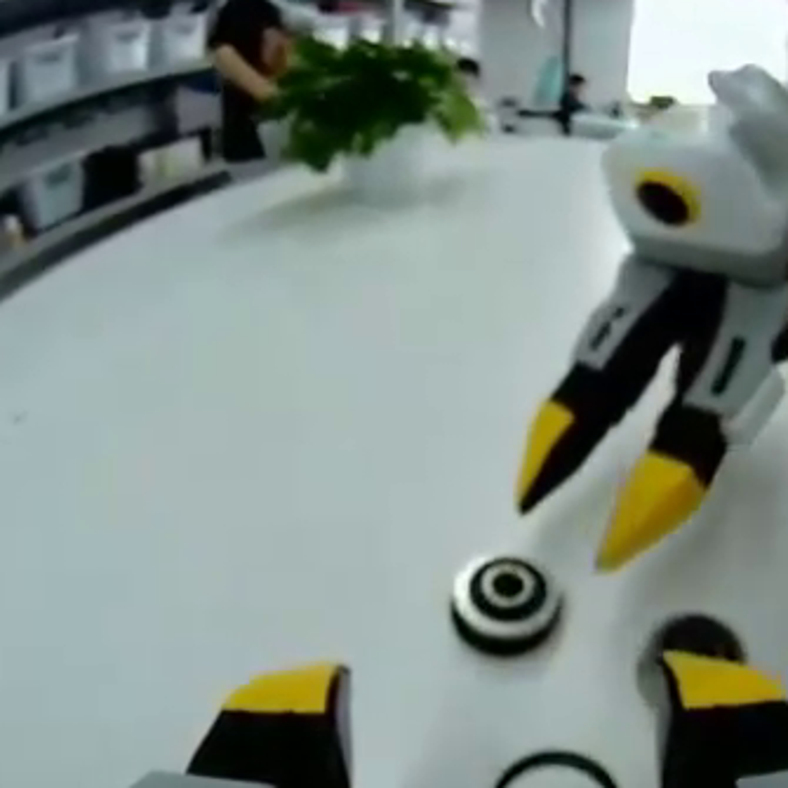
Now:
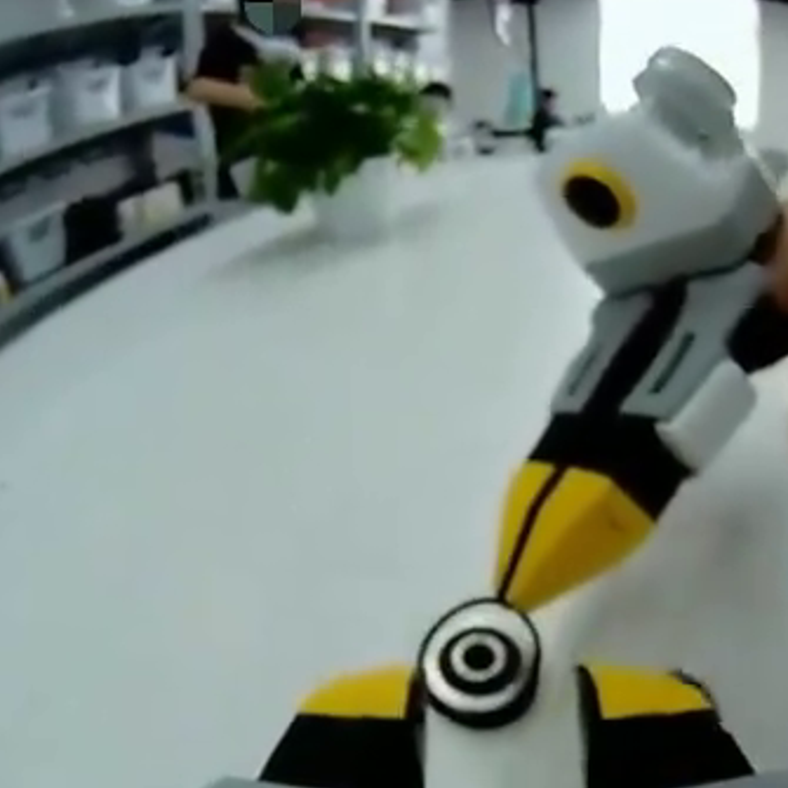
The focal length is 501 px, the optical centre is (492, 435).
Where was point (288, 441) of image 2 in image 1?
[322, 384]
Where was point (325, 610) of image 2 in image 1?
[362, 543]
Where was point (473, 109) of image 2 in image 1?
[502, 87]
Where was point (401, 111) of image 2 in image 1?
[439, 82]
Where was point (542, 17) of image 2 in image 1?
[577, 3]
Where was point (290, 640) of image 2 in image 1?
[325, 571]
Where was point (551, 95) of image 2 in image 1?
[580, 80]
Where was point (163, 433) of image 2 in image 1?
[192, 372]
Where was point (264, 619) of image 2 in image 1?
[298, 550]
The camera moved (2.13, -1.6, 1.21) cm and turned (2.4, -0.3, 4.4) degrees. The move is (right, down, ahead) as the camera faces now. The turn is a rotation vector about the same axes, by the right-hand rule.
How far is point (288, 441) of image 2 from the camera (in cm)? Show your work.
Same point in image 1: (322, 384)
Lens distortion: too large to triangulate
Depth by eye ≈ 31.9 cm
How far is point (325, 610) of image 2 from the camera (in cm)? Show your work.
Same point in image 1: (362, 543)
Lens distortion: too large to triangulate
Depth by eye ≈ 21.3 cm
